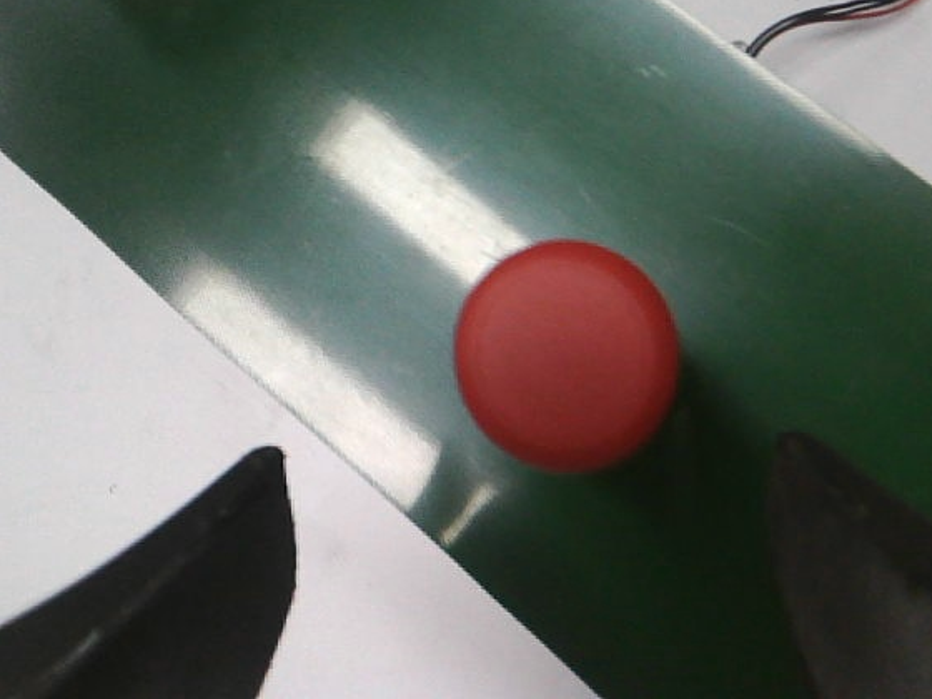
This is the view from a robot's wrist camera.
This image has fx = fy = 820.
fingertips to the long green conveyor belt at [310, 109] = left 63 millimeters; up 36 millimeters; forward 129 millimeters
